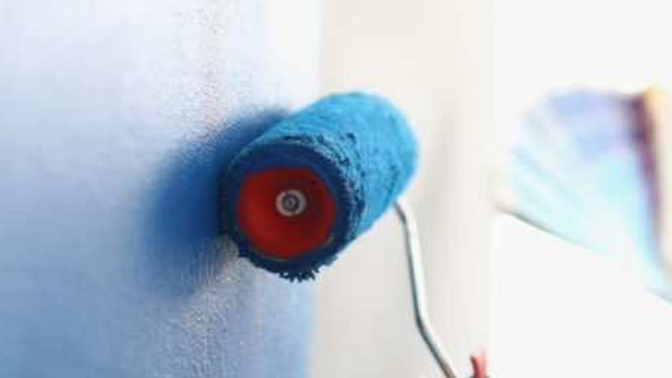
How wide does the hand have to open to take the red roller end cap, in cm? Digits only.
4.6
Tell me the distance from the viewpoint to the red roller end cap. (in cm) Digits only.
88.5
